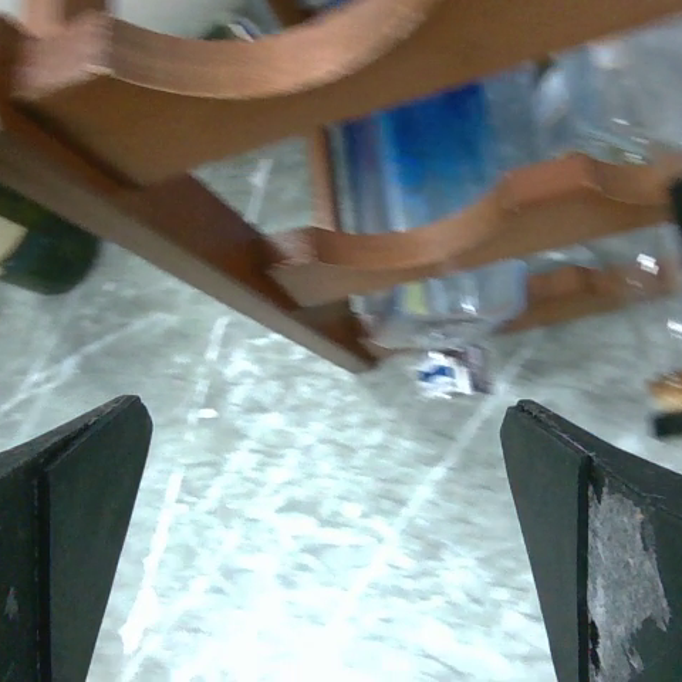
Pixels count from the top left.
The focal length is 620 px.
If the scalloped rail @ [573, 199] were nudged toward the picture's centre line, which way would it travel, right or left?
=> left
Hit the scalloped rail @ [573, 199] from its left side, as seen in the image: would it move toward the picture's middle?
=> no
